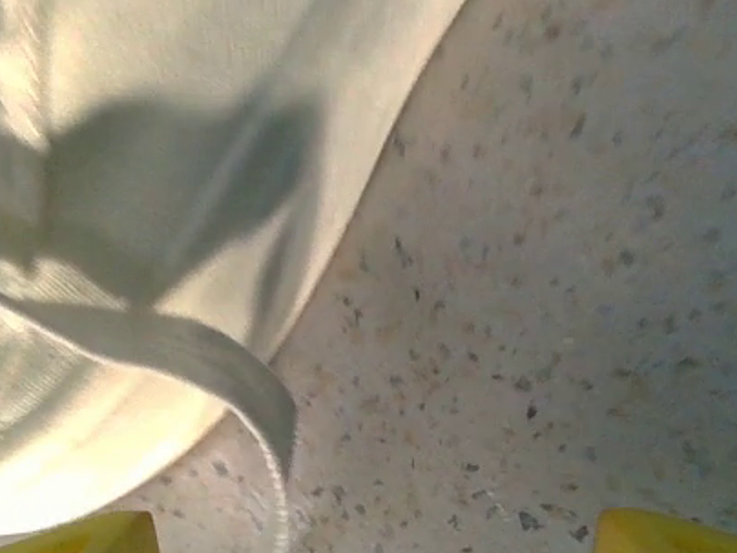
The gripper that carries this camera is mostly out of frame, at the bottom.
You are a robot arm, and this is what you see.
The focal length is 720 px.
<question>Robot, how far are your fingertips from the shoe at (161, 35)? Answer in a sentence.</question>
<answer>The shoe at (161, 35) lies roughly 8.1 centimetres from the fingertips.</answer>
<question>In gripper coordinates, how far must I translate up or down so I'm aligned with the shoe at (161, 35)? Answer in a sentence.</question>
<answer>The TCP, moving up or down in the tool frame to center on the shoe at (161, 35), needs to go 5.8 centimetres up.</answer>
